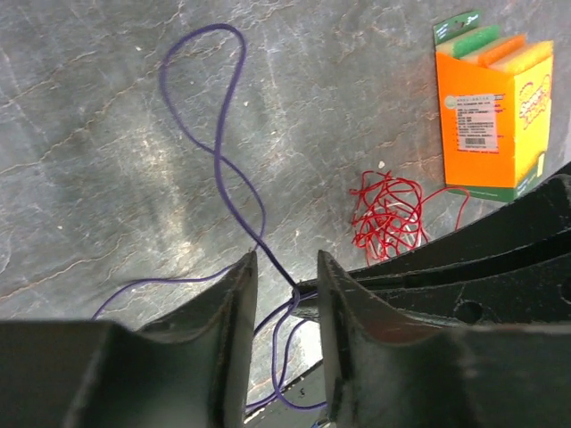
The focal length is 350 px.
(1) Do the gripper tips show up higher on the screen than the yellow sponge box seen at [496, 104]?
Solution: no
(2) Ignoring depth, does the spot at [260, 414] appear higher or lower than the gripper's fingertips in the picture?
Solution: lower
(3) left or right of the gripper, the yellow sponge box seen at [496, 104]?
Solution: right
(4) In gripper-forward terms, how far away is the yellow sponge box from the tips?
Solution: 167 millimeters
